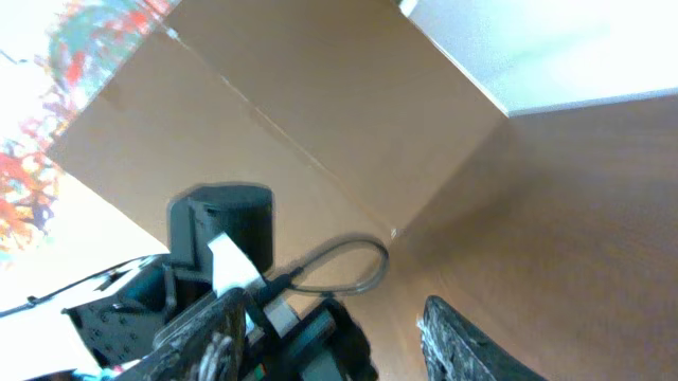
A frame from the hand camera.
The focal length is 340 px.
I want to know how far the point at (219,248) is from the camera. Measure in inches.
6.7
At what distance from the camera does the point at (625,203) appear in inches?
15.5
What distance separates the point at (380,268) from the camera in inches?
32.6
Where along the depth axis is the point at (655,140), counting from the camera in inches?
16.7
how far is it the point at (93,236) to the point at (625,203)
Measure in inches.
111.7
